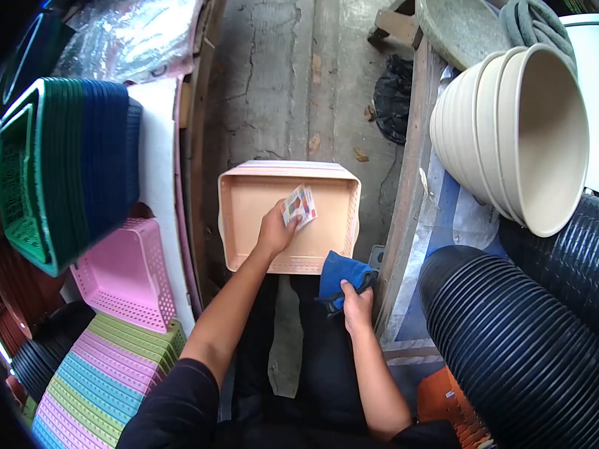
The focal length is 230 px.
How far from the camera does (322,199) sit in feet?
2.044

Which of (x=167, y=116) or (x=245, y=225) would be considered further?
(x=245, y=225)

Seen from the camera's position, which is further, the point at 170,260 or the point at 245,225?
the point at 245,225

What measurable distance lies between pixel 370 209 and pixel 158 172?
0.774 meters

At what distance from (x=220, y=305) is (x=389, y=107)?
806 millimetres

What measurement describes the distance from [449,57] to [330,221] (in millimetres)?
511

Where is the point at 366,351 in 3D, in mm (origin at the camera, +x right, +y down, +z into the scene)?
(122, 244, 380)

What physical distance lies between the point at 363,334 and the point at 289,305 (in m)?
0.747

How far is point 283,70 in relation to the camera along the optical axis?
71.0 centimetres

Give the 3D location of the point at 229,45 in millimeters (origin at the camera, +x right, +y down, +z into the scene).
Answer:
(-284, -667, 646)

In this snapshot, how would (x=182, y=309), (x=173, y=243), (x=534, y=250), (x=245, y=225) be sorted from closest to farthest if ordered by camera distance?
(x=534, y=250) → (x=173, y=243) → (x=182, y=309) → (x=245, y=225)

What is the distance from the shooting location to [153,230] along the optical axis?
403mm

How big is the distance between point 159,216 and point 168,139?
0.158 metres

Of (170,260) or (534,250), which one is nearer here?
(534,250)

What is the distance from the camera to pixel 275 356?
47.62 inches

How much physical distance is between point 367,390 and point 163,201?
1.797ft

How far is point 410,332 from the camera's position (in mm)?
509

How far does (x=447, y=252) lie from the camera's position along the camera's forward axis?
390 millimetres

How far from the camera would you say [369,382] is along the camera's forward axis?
1.150 ft

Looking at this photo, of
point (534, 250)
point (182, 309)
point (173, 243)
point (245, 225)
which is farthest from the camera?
point (245, 225)

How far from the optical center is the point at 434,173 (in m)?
0.376

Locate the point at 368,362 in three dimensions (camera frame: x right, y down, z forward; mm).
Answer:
(126, 265, 369)

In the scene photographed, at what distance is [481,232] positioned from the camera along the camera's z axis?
410 millimetres
